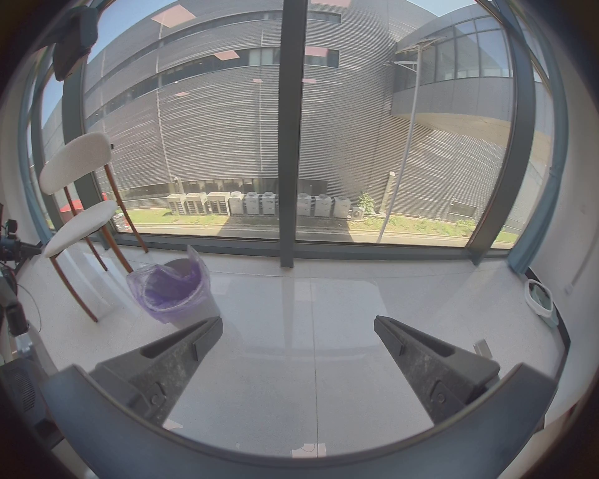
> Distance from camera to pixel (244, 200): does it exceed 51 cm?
yes
